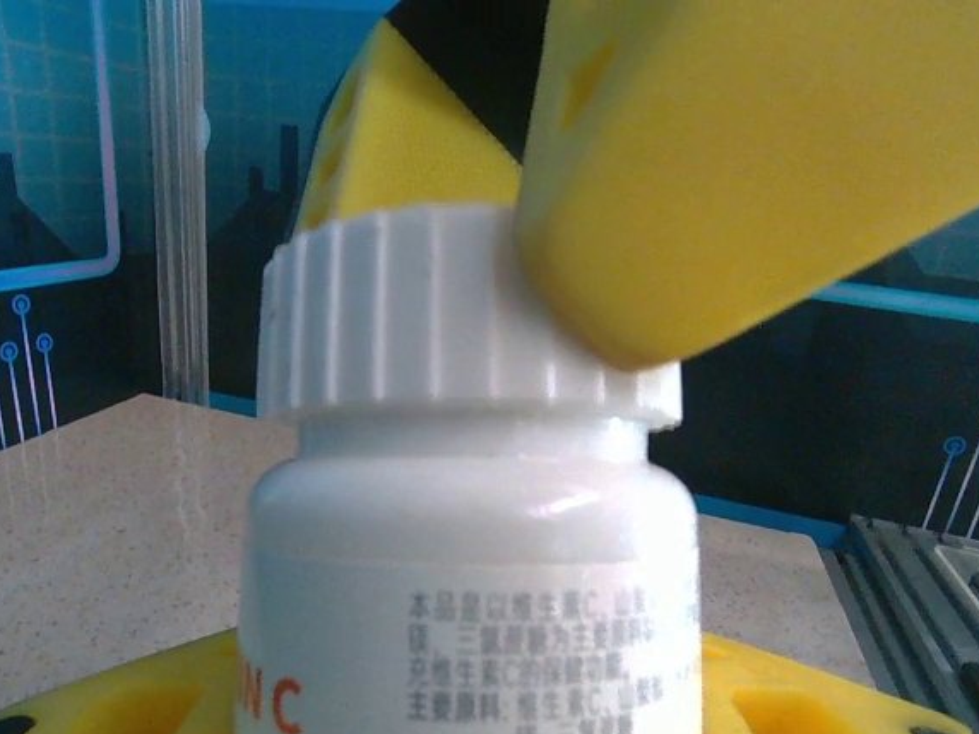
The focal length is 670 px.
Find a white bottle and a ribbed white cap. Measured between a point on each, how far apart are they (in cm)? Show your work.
White bottle: pixel (468, 620), depth: about 4.8 cm
Ribbed white cap: pixel (392, 308), depth: about 5.0 cm
Difference across the image: about 2.3 cm
Depth difference = 5.0 - 4.8 = 0.2 cm
Total distance = sqrt(difference across the image^2 + depth difference^2) = sqrt(2.3^2 + 0.2^2) = 2.3 cm
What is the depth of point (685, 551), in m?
0.059
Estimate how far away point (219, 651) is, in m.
0.079
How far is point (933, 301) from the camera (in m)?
0.557
